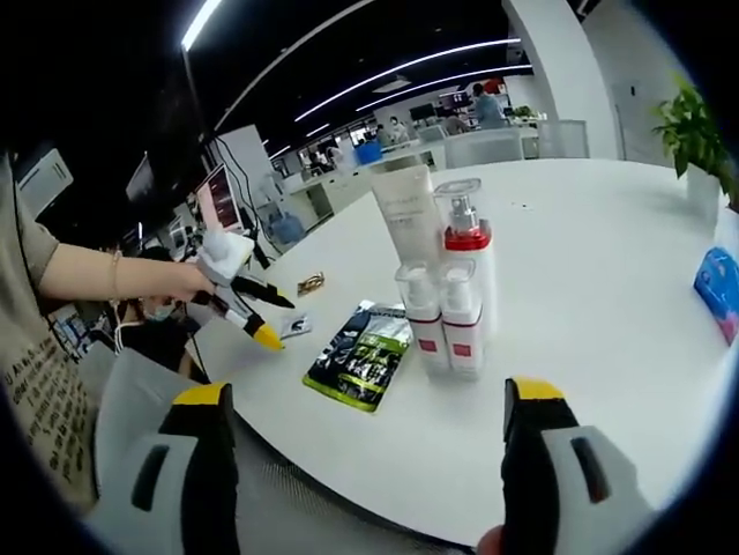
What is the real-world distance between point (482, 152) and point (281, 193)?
10.894ft

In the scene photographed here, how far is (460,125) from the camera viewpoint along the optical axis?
331.1cm

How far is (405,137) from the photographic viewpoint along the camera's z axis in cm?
467.5

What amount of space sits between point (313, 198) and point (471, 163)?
3.106 meters

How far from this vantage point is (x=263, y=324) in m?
0.329

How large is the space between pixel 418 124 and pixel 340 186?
9.761 feet

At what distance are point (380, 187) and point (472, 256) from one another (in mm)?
98

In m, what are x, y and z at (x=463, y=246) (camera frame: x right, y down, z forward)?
(0.075, -0.023, 0.178)

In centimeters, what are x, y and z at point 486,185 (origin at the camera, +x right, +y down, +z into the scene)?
(36.8, -28.2, 65.1)

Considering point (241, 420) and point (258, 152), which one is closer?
point (241, 420)

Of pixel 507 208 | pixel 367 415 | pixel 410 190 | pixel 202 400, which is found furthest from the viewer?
pixel 507 208

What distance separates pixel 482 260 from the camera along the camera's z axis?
177 mm

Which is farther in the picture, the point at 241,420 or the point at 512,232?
the point at 512,232

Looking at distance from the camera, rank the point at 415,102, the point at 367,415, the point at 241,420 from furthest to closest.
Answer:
the point at 415,102 > the point at 241,420 > the point at 367,415

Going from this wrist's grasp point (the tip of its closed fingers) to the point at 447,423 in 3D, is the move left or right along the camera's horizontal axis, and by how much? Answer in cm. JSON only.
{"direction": "right", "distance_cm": 5.9}

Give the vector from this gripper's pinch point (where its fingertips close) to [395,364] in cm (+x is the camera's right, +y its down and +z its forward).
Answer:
(1.9, 4.1, 12.5)

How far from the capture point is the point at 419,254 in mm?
217

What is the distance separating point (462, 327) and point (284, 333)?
31.4cm

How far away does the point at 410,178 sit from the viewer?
18.6 centimetres

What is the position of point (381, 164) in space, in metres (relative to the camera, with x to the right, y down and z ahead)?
(0.169, -1.346, 2.711)

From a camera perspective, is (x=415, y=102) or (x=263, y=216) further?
(x=415, y=102)

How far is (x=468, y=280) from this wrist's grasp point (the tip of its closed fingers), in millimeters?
80

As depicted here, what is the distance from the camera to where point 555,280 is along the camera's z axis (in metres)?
0.253

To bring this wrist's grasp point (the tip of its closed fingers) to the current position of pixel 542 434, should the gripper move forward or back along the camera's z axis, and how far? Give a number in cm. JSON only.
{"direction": "back", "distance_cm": 8.0}

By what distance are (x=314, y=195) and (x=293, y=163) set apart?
2.152 m

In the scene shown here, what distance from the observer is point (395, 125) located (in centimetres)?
477.2

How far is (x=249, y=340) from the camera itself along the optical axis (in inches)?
16.19
